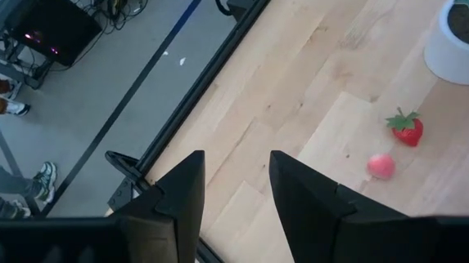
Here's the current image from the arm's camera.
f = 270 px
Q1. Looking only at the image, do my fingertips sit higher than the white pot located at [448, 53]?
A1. no

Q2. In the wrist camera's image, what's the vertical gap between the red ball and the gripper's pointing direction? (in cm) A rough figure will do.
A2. down 11 cm

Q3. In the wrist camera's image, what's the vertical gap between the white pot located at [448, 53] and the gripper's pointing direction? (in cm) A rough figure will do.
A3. up 2 cm

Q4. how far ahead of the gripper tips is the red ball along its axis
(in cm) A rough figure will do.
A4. 19 cm

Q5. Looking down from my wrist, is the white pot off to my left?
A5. no

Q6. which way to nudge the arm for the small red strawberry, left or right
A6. right

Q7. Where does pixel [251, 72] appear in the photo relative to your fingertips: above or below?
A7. above

